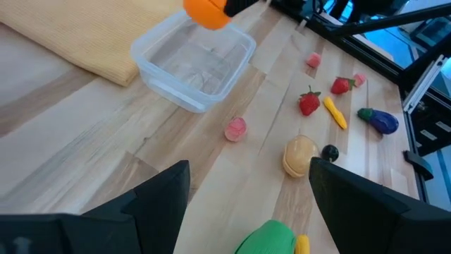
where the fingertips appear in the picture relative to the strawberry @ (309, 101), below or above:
below
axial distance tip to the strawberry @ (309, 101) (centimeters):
27.0
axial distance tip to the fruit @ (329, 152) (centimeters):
20.2
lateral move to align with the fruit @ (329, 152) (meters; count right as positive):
0.136
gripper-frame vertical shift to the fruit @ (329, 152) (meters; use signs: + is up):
-0.088
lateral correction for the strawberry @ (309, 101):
right
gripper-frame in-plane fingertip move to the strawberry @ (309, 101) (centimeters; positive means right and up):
(12.1, -2.8)
